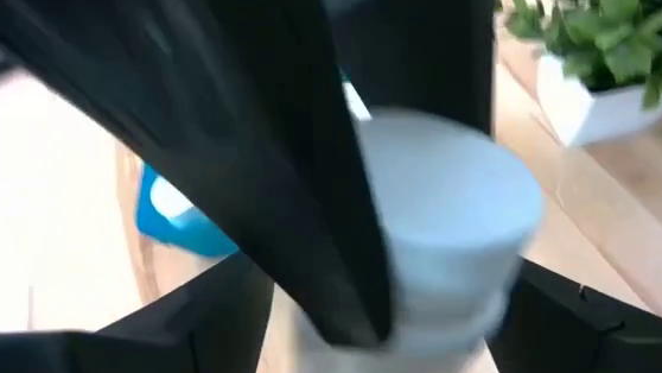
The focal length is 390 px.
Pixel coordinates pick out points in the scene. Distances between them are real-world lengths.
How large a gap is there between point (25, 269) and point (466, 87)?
1.325ft

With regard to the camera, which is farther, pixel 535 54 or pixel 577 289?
pixel 535 54

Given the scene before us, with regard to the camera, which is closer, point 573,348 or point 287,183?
point 287,183

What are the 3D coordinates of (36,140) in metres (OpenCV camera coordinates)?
(-0.323, -0.050, 0.420)

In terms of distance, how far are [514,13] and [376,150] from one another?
9.20 inches

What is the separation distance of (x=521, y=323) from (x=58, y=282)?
36.5 cm

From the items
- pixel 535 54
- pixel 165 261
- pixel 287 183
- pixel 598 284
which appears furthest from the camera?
pixel 535 54

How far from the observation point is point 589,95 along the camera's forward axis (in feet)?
0.77

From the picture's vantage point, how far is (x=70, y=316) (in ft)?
0.99

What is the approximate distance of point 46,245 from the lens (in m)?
0.34

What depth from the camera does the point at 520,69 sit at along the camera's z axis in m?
0.34

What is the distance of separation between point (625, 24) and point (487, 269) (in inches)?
7.68

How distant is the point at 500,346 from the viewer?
3.40 inches

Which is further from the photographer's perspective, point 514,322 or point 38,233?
point 38,233

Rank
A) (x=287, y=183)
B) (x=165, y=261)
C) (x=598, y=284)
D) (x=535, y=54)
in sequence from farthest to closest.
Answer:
(x=535, y=54) > (x=165, y=261) > (x=598, y=284) > (x=287, y=183)

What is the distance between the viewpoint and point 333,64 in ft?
0.12

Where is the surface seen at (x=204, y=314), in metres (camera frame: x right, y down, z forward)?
(-0.021, 0.021, 0.063)

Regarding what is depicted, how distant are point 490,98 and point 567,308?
0.04 m

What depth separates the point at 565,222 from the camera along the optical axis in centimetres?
26.4

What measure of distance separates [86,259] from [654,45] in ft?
1.39

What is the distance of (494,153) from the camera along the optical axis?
63 millimetres

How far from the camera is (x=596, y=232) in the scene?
0.26 meters

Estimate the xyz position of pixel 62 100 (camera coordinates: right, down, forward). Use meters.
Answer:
(-0.312, -0.100, 0.446)
